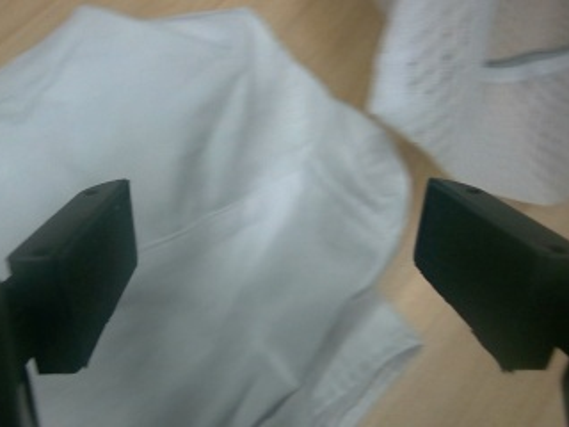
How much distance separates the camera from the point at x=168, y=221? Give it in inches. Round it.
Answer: About 7 in.
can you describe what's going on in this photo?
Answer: a pale, wrinkled piece of cloth is spread over a light wooden surface, with something white and textured at the top right. two dark gripper fingers reach in from the left and right edges. the picture is a bit blurry.
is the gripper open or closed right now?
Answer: it's open.
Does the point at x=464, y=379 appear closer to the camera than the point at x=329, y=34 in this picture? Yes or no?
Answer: Yes.
